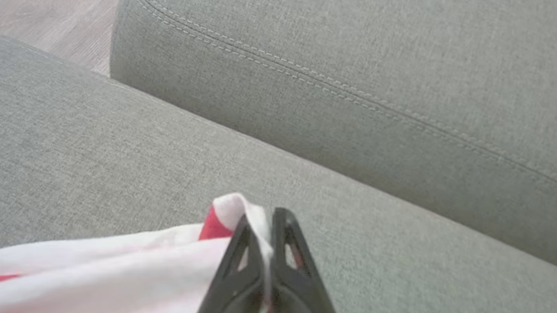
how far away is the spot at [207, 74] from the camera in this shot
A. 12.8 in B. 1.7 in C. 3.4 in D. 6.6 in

A.

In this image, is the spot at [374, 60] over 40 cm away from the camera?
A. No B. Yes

A.

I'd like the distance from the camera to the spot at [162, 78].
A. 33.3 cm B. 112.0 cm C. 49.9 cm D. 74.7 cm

A.

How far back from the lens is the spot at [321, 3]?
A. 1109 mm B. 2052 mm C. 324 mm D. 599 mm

C.

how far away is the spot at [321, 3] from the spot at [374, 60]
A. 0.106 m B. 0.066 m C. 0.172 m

B.

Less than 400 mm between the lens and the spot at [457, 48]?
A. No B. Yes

B.

